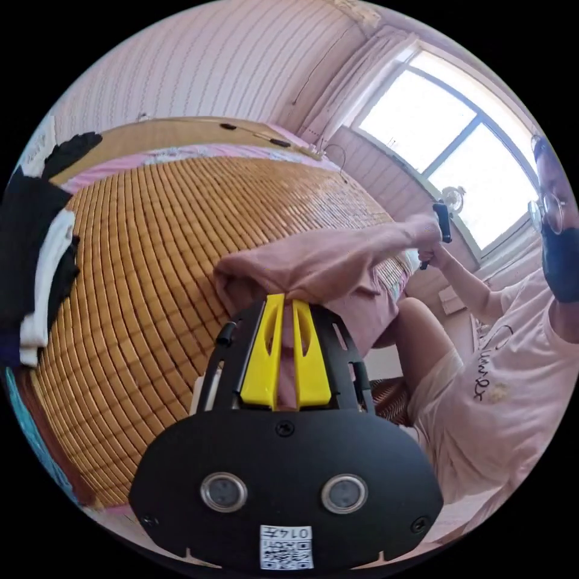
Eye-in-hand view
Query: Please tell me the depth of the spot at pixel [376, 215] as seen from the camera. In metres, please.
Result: 1.027 m
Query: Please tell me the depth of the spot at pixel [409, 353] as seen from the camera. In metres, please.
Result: 0.510 m
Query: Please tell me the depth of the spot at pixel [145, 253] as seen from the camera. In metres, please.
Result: 0.286 m
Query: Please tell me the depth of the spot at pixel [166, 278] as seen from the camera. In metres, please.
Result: 0.289 m
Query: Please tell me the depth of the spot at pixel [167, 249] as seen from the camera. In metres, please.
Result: 0.316 m
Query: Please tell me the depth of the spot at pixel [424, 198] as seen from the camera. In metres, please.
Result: 1.299 m
